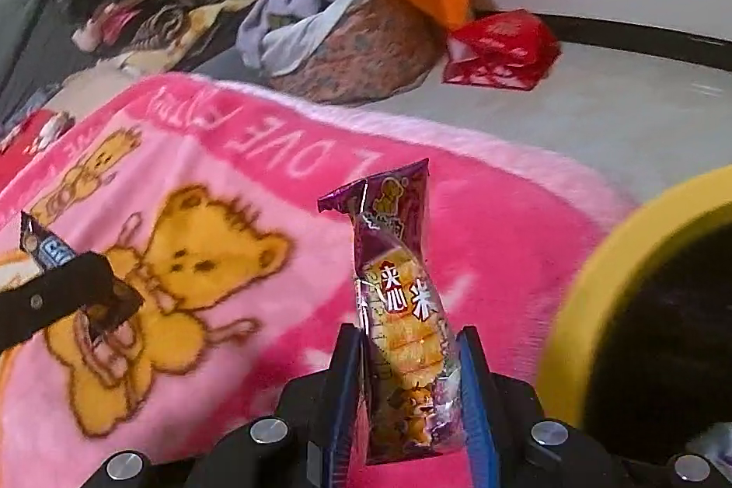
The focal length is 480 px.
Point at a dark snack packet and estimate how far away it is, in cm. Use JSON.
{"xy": [413, 357], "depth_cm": 11.2}
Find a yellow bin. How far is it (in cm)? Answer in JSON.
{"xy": [625, 367], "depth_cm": 17.7}
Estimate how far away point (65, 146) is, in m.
0.67
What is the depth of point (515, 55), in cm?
131.7
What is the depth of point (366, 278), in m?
0.12
